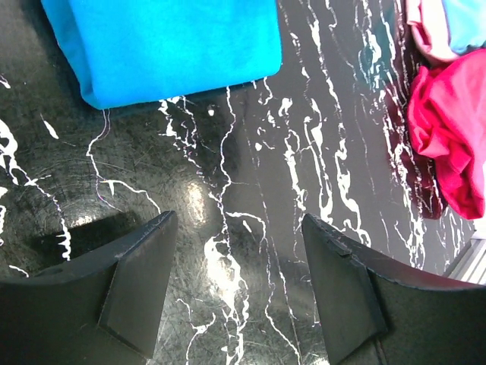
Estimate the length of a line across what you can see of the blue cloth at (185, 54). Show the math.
Actual size ~ 14.6 cm
Edge pixels: (64, 54), (281, 54)
Size in the image = 281 - 64 = 217 px
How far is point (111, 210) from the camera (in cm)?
16.8
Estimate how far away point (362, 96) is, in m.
0.351
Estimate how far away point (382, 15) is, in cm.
40.6
